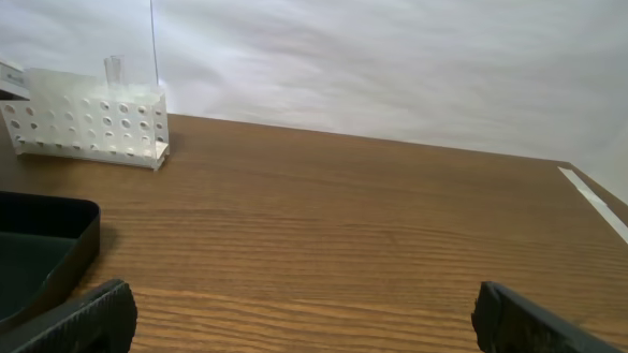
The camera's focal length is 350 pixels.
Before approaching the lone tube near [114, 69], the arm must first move 23.6 centimeters to the left and 0.7 centimeters up.
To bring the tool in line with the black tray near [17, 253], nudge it left.
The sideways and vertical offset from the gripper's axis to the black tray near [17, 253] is 25.5 centimeters to the left and 11.8 centimeters down.
